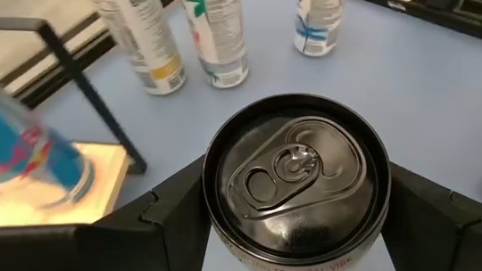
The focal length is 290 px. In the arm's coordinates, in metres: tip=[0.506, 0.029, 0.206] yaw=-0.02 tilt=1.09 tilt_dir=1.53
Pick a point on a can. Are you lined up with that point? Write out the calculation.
Can: at (295, 189)
Going straight down, the gripper lands at: (291, 168)
Gap right in the picture ≈ -0.003 m
Gap up in the picture ≈ -0.018 m
Picture right, in the arm's axes = (cos(yaw), sin(yaw)) = (cos(-0.02), sin(-0.02)) = (1.000, -0.020)
Picture up, in the arm's axes = (-sin(yaw), cos(yaw)) = (0.020, 1.000)
Move = gap right × picture right + gap up × picture up = -0.003 × (1.000, -0.020) + (-0.018) × (0.020, 1.000) = (-0.003, -0.018) m
New position = tip + move = (0.506, 0.029) + (-0.003, -0.018) = (0.503, 0.011) m
Distance to move = √((-0.003)² + (-0.018)²) = 0.018 m
Lined up (within 0.02 m)? 0.018 < 0.02, so yes
